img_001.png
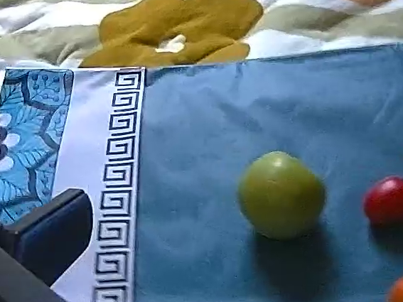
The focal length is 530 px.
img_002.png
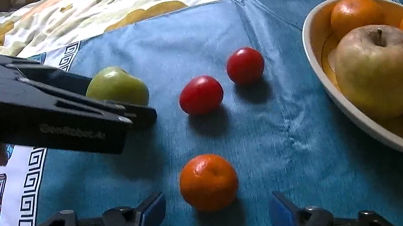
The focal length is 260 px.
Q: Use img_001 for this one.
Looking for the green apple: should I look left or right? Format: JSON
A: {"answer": "right"}
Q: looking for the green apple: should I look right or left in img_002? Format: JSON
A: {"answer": "left"}
